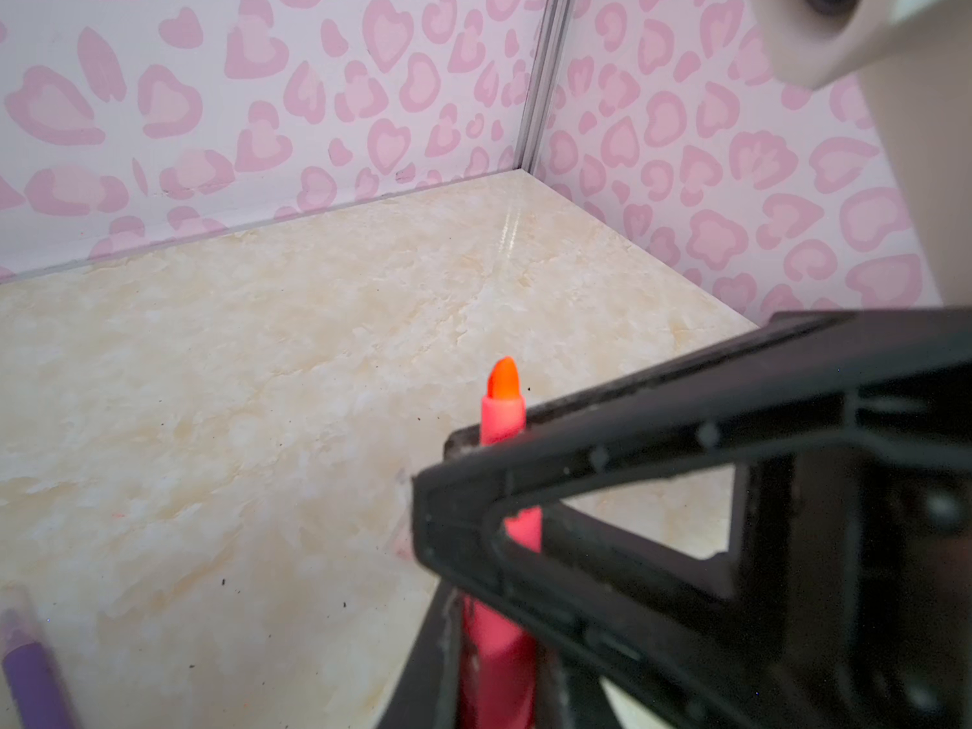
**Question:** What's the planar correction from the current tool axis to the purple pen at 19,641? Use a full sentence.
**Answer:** The sideways and vertical offset from the gripper's axis to the purple pen at 19,641 is 0.262 m left and 0.155 m down.

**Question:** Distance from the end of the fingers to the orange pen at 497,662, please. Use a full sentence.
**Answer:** From the fingertips, the distance to the orange pen at 497,662 comes to 0.018 m.

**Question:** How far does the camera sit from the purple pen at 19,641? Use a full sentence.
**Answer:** The camera is separated from the purple pen at 19,641 by 0.239 m.

